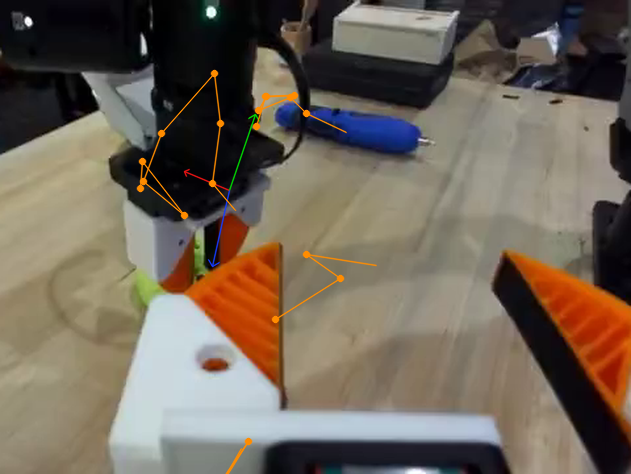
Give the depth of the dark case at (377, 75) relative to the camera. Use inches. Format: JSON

{"estimate_in": 31.2}

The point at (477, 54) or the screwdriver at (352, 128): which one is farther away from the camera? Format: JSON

{"estimate": "point at (477, 54)"}

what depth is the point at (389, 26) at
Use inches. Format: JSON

{"estimate_in": 31.1}

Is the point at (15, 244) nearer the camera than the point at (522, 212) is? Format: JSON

{"estimate": true}

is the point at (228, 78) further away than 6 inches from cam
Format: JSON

{"estimate": true}

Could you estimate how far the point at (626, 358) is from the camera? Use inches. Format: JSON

{"estimate_in": 6.0}

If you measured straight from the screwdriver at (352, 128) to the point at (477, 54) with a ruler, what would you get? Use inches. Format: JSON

{"estimate_in": 20.6}

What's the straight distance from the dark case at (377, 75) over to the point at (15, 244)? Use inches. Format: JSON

{"estimate_in": 23.2}

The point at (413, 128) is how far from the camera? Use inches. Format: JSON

{"estimate_in": 25.0}

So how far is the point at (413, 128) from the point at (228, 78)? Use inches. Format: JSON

{"estimate_in": 16.6}

